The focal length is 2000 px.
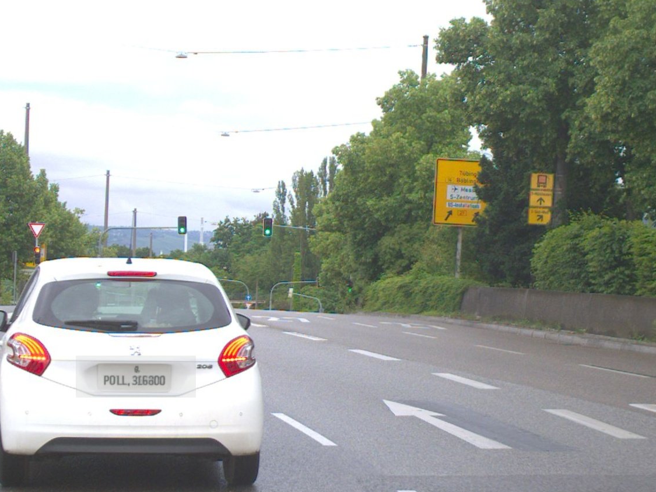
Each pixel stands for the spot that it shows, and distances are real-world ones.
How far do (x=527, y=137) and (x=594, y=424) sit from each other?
30.4 m

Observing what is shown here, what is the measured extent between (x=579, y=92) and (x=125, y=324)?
38.7 m

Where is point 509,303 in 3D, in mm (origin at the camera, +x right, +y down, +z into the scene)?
(4596, 1445, 50810)

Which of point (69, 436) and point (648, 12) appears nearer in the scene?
point (69, 436)

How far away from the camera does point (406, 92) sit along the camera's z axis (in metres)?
79.6

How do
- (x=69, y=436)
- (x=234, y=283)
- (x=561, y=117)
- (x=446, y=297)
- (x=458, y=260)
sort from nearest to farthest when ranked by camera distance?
1. (x=69, y=436)
2. (x=234, y=283)
3. (x=561, y=117)
4. (x=446, y=297)
5. (x=458, y=260)

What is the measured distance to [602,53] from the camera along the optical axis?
4980 centimetres

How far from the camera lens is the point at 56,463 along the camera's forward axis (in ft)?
38.2

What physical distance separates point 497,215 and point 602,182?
6.11 metres

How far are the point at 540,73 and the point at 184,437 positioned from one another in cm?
3796

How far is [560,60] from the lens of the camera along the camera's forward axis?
4916cm

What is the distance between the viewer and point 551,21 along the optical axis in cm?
4998

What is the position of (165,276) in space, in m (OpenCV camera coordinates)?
(-1.01, 0.19, 12.45)

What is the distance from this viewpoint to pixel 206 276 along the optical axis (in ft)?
41.8

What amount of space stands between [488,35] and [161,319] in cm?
3795

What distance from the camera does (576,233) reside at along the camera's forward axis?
52.4 meters

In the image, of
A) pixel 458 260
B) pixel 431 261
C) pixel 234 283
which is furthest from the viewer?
pixel 431 261

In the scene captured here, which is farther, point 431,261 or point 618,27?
point 431,261

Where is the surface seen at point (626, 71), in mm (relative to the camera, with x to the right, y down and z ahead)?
(7051, -4088, 47602)

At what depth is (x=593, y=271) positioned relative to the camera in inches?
1776

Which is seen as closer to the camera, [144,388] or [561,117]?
[144,388]

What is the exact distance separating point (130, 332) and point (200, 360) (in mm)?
466

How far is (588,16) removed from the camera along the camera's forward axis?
169 ft
